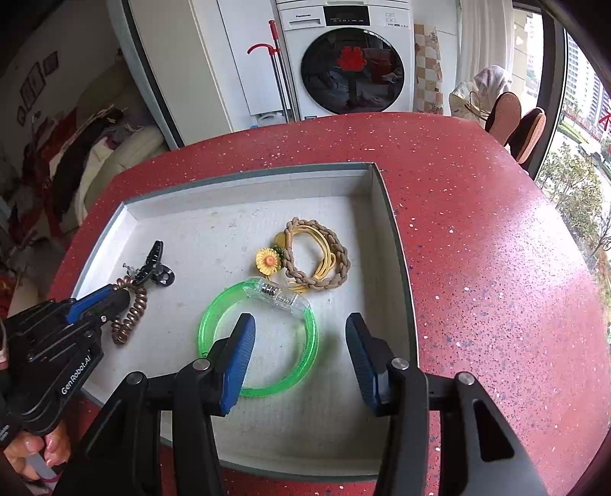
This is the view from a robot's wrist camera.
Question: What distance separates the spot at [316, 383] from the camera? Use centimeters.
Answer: 12.3 centimeters

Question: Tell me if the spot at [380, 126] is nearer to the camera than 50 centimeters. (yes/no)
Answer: yes

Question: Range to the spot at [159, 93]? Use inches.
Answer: 26.9 inches

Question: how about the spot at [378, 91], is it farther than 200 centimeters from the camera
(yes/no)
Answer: no

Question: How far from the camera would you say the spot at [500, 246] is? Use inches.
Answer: 5.9 inches

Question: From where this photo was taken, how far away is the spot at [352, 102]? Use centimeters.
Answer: 95.1 centimeters

